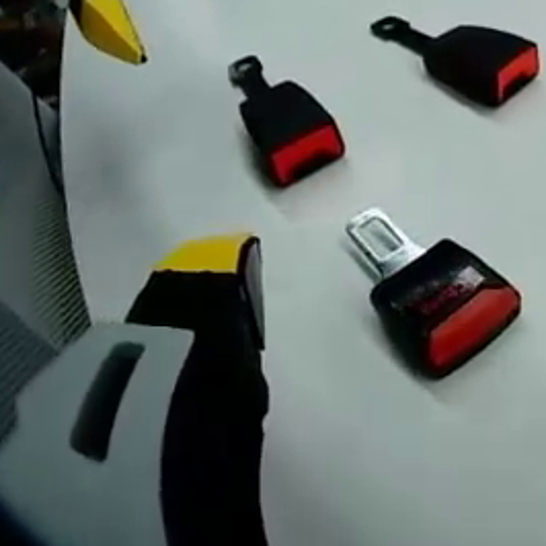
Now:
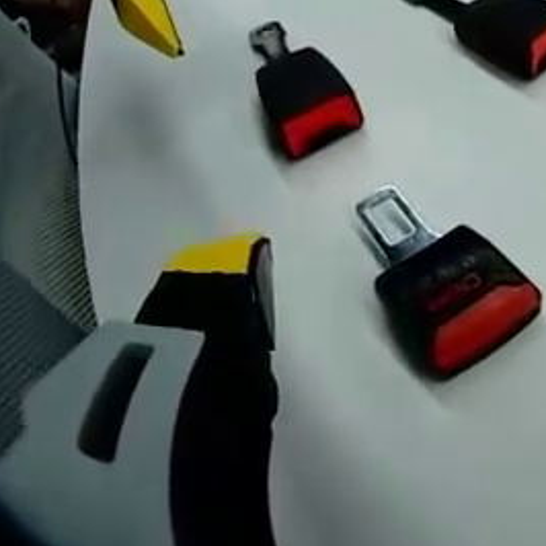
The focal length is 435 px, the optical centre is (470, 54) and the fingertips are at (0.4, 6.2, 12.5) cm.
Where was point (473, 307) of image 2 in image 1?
[462, 310]
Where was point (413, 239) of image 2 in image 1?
[401, 254]
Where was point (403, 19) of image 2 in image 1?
[374, 53]
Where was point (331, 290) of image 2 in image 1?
[326, 304]
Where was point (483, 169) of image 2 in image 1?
[457, 192]
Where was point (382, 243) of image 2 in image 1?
[373, 259]
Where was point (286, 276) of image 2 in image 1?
[280, 293]
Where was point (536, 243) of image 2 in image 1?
[511, 254]
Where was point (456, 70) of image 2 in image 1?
[426, 100]
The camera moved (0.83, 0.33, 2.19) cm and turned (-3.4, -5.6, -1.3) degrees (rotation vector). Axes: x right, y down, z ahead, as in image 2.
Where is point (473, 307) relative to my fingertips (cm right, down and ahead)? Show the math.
Match in image 1: (462, 310)
Lens distortion: too large to triangulate
Depth by eye ≈ 13.0 cm
Right of the camera ≈ 0.1 cm
Down from the camera ≈ 8.6 cm
Offset = (right, down, depth) - fingertips = (0.1, 8.6, 13.0) - (0.4, 6.2, 12.5) = (-0.3, 2.4, 0.5) cm
Would closing now pinch that exact spot? no
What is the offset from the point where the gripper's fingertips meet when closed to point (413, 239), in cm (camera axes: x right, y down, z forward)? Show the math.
Match in image 1: (401, 254)
Lens distortion: too large to triangulate
Depth by eye ≈ 17.6 cm
Right of the camera ≈ -2.5 cm
Down from the camera ≈ 8.0 cm
Offset = (right, down, depth) - fingertips = (-2.5, 8.0, 17.6) - (0.4, 6.2, 12.5) = (-2.9, 1.8, 5.1) cm
Would closing now pinch that exact spot? no
